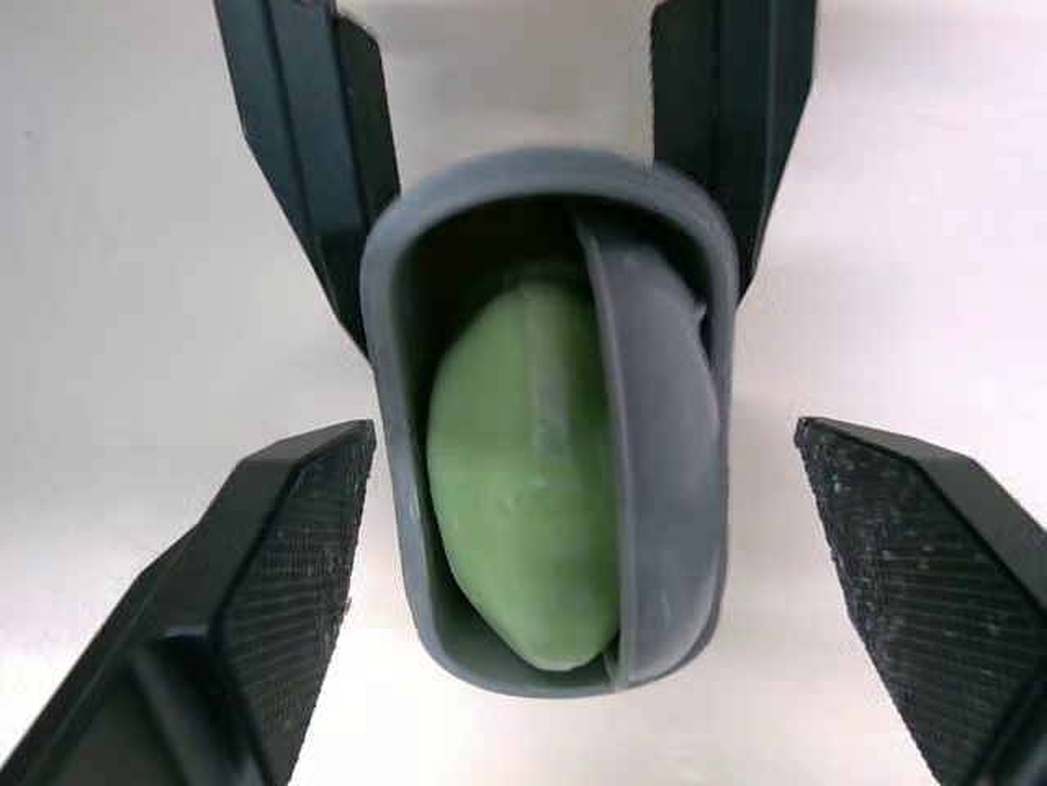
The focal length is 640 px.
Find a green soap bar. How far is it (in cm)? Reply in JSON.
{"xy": [524, 477], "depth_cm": 7.4}
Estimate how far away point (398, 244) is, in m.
0.076
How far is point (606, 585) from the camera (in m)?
0.076
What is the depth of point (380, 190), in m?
0.088
